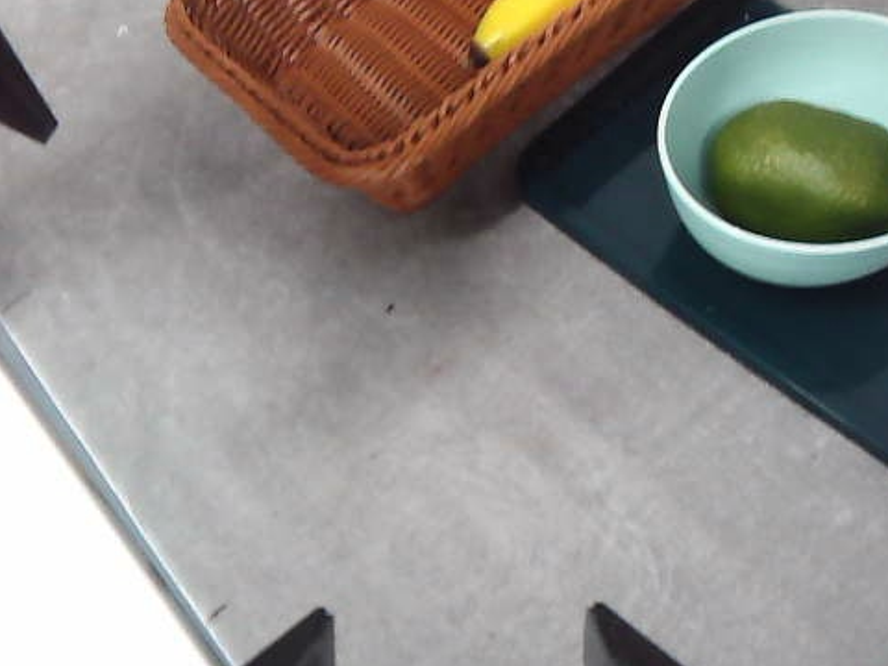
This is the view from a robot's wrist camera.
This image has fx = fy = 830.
Q: Which half of the frame is the better place to drop a tool that must not touch the part of the tray located at (885, 363), right or left? Return JSON.
A: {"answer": "left"}
Q: Swiping the avocado away from the gripper: right or left, from the camera's view? Return JSON.
A: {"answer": "right"}
